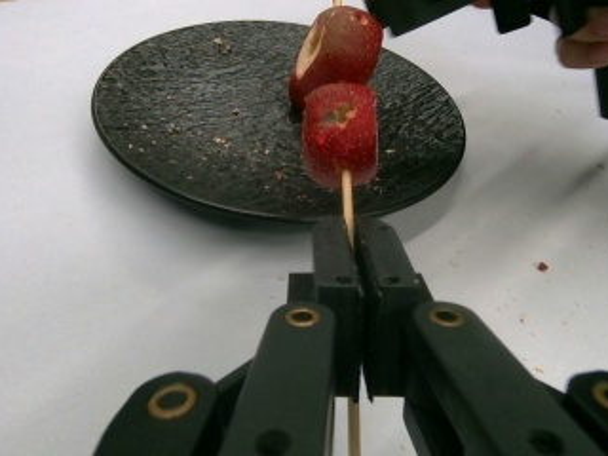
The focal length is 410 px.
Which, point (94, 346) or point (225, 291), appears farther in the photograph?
point (225, 291)

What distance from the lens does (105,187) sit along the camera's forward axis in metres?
0.20

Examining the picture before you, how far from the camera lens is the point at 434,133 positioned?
24.1 cm

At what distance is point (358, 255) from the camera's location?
0.10 metres

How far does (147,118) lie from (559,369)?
0.739 feet

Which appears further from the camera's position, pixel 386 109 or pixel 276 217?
pixel 386 109

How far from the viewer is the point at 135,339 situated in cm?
15.1

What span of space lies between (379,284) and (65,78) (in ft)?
0.90

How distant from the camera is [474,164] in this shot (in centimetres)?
25.6

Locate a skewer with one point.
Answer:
(344,198)

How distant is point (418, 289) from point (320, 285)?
1.8 centimetres

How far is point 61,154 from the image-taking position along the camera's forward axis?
21.6 cm

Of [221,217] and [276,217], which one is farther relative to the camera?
[221,217]

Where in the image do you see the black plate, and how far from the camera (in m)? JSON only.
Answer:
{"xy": [190, 122], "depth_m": 0.228}

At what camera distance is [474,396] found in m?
0.05

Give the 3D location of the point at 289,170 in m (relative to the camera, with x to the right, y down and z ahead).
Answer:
(-0.007, -0.030, 0.214)

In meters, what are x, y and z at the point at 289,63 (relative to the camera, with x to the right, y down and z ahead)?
(-0.010, -0.116, 0.291)

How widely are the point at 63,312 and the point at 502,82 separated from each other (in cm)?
35.3

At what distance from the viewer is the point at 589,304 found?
0.19 metres
